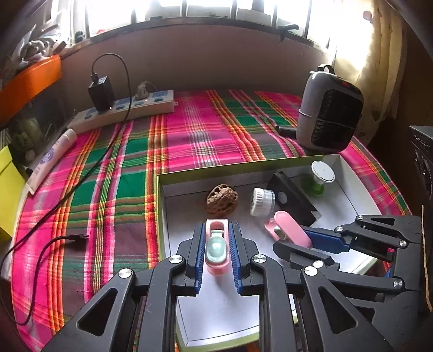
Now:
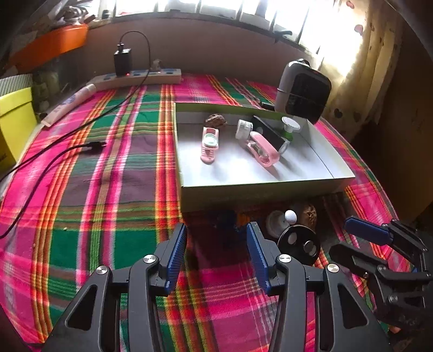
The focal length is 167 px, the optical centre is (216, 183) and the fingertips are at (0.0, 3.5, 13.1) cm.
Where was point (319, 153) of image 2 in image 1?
[353, 201]
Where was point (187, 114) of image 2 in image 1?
[180, 184]
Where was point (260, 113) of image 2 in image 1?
[281, 163]
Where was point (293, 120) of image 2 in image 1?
[324, 163]
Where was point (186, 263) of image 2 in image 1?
out of view
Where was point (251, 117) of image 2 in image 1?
[270, 176]
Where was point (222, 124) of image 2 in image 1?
[231, 202]
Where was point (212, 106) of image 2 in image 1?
[215, 167]
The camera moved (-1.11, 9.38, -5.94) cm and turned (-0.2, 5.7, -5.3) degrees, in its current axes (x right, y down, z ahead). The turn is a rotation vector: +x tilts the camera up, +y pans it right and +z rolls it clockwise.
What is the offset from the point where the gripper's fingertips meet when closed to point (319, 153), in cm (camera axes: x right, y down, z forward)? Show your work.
In image 1: (353, 201)
Lens distortion: too large to triangulate
Depth: about 25.0 cm
Right of the camera: about 18.0 cm
Down from the camera: about -5.3 cm
From the fingertips = (right, down, depth) - fingertips = (18.0, -5.3, 25.0) - (0.0, 3.5, 13.1) = (18.0, -8.8, 11.9) cm
Would the fingertips close on that exact spot? no
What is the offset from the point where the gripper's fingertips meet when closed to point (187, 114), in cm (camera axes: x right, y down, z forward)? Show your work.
In image 1: (180, 184)
Lens distortion: too large to triangulate
Depth: about 21.7 cm
Right of the camera: about -4.0 cm
Down from the camera: about -9.7 cm
From the fingertips = (right, down, depth) - fingertips = (-4.0, -9.7, 21.7) - (0.0, 3.5, 13.1) = (-4.0, -13.2, 8.6) cm
Would the fingertips close on that exact spot? no
